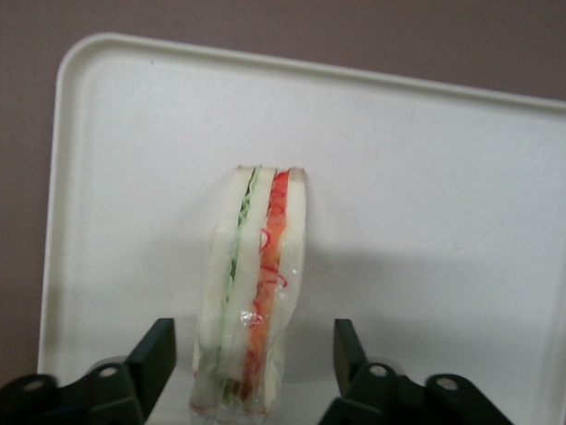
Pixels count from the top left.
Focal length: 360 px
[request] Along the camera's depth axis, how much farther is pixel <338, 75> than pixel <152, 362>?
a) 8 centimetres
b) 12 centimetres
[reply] b
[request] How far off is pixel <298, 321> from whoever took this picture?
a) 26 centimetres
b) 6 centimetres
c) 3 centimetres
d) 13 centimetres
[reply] a
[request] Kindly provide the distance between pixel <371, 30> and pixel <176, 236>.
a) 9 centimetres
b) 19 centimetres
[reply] b
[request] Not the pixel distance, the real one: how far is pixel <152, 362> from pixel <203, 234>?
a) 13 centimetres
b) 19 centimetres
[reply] a
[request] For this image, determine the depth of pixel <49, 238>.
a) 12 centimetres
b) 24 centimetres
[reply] b
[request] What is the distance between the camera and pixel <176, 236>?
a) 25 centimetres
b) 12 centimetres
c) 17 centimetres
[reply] a
